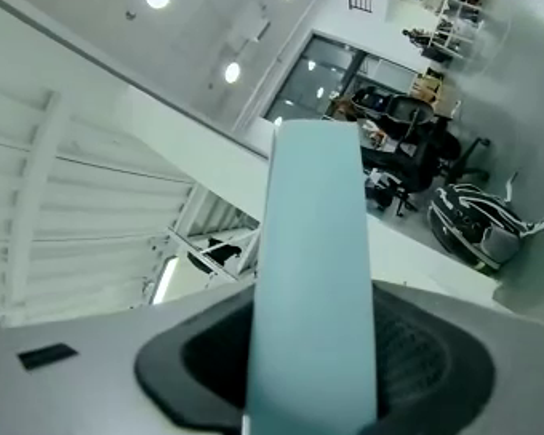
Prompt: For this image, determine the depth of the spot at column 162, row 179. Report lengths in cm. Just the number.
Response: 265

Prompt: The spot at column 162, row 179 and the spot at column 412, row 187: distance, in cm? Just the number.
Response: 251

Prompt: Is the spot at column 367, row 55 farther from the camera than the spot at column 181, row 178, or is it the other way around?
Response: spot at column 367, row 55

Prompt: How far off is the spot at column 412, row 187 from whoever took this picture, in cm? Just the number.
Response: 161

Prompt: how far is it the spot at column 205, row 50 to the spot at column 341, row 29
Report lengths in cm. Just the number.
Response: 412

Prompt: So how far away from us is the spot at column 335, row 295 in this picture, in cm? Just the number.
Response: 8

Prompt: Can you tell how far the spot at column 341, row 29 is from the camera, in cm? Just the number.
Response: 561

